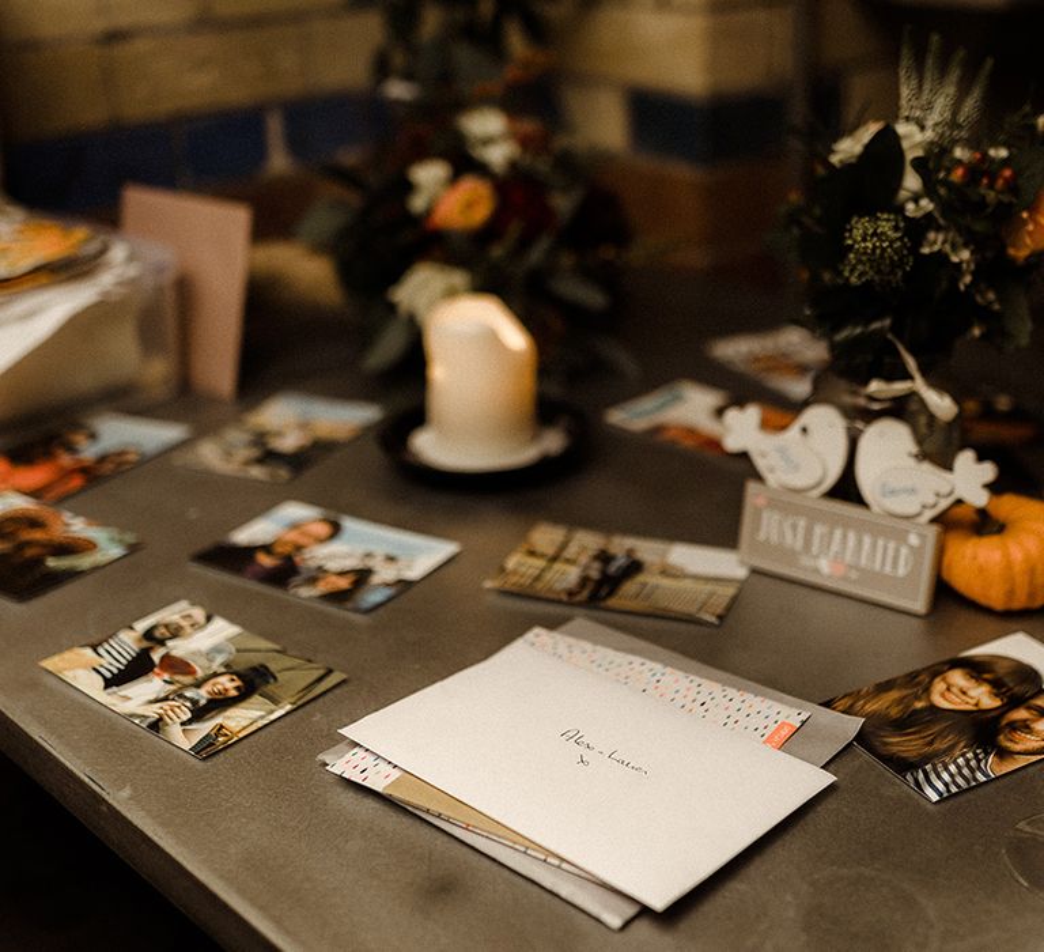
Q1. who is bigger, the white pillar candle or the blush pink card seen at (x=201, y=275)?
A1. the blush pink card

Q2. What's the depth to the photo of smiling woman seen at (x=938, y=709)?
A2. 38.3 inches

Q3. I'd like the distance from the camera to the wooden bird ornament seen at (x=915, y=475).
A3. 41.6 inches

